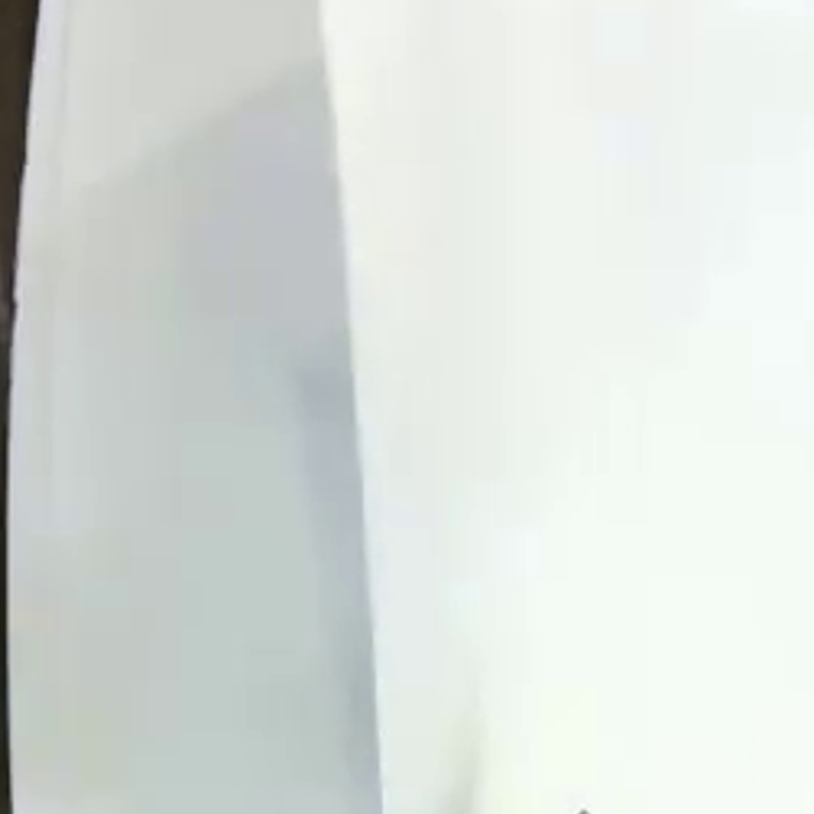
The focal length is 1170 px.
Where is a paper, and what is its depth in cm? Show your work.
Pixel: (192, 737)
Opposite edges: (15, 417), (352, 404)
Span in the image = √((352 − 15)² + (417 − 404)²) = 337 px
Real span ≈ 5.5 cm
Depth = focal length × real span ÷ span in the image = 1170 × 5.5 ÷ 337 = 19.1 cm
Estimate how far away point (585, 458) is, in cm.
21.6
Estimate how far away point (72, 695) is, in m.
0.18
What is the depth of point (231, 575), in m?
0.19
